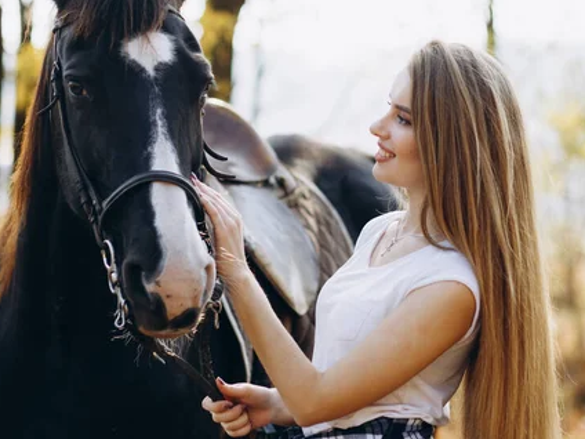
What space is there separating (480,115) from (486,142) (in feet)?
0.18

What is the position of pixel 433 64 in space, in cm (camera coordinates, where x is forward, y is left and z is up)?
(168, -29, 31)

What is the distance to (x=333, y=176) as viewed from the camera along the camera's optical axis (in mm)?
4055

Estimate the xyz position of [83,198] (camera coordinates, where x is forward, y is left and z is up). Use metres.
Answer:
(1.95, 0.48, 0.05)

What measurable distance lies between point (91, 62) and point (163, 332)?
25.1 inches

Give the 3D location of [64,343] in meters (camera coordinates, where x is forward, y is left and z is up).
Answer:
(2.24, 0.60, -0.33)

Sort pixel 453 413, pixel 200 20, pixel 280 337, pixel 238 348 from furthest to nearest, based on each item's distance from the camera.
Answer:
pixel 200 20 → pixel 238 348 → pixel 453 413 → pixel 280 337

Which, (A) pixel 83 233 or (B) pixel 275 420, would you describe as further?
(A) pixel 83 233

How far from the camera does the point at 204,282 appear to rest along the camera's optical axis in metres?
1.62

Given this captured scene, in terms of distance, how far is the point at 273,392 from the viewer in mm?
1837

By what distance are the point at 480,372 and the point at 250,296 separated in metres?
0.50

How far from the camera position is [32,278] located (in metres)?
2.26

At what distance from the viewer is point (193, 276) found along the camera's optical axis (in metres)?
1.61

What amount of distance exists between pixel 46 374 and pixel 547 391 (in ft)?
4.26

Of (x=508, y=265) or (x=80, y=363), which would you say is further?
(x=80, y=363)

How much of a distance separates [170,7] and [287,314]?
132cm

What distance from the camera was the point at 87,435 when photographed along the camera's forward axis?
7.36 feet

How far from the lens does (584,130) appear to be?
8705 millimetres

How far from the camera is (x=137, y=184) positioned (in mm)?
1707

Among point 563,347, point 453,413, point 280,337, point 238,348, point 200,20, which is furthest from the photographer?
point 563,347

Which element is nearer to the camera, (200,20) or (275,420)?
(275,420)

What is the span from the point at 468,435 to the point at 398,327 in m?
0.37

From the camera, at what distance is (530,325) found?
1689mm
